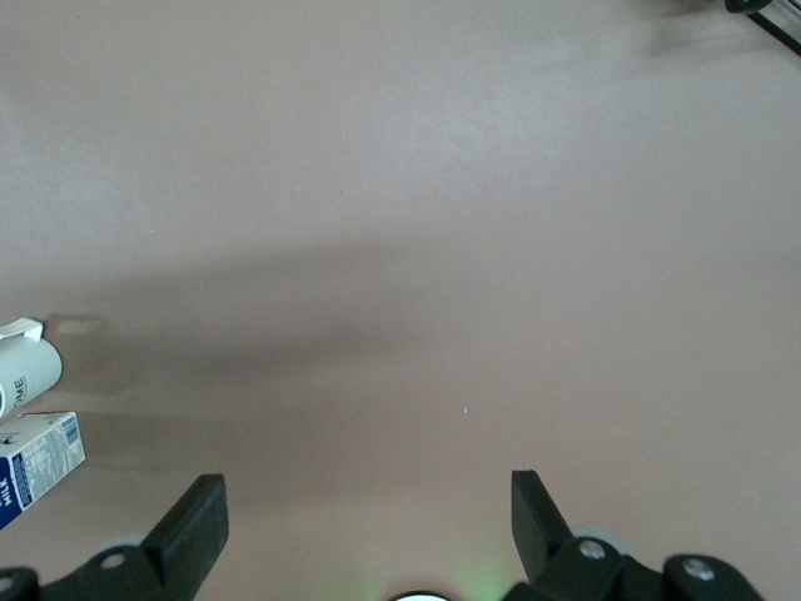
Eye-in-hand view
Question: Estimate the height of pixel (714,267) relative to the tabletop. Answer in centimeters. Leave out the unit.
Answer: 0.0

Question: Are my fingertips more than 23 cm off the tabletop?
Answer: Yes

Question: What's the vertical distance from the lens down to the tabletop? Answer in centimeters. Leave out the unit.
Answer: 56.6

